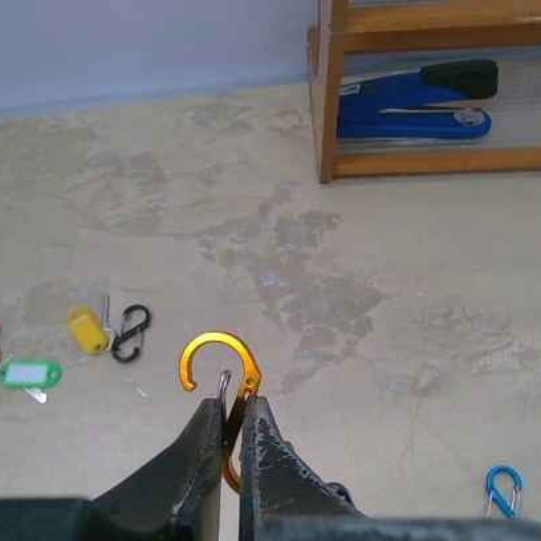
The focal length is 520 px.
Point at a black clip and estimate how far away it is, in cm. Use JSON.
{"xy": [135, 332], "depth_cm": 41.4}
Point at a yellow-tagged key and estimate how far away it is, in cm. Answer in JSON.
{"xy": [82, 324], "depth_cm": 41.7}
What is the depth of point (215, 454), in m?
0.10
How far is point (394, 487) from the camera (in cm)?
35.4
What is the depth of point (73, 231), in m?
0.47
